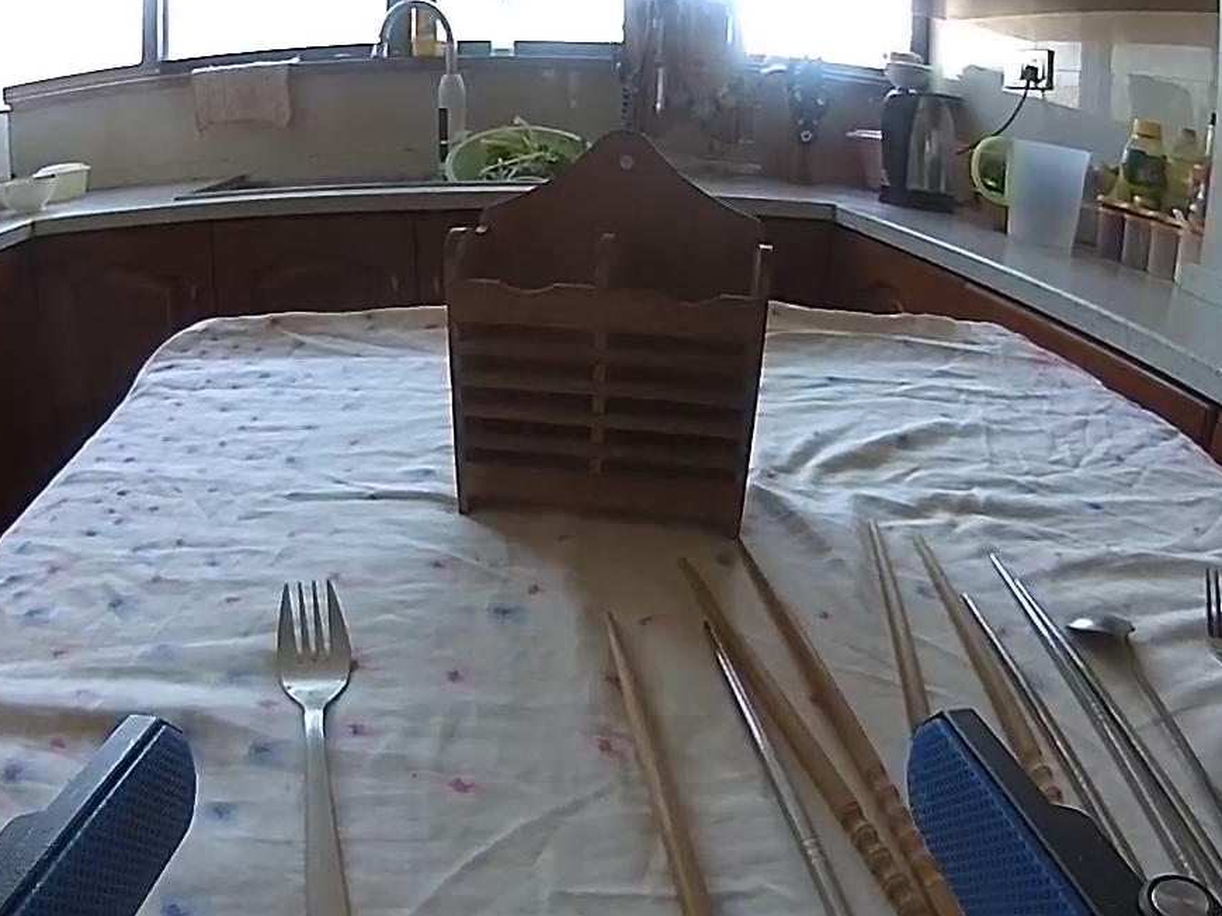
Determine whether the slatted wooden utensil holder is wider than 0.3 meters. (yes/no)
no
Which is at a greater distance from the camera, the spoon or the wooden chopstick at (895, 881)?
the spoon
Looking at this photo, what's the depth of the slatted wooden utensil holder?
about 0.383 meters
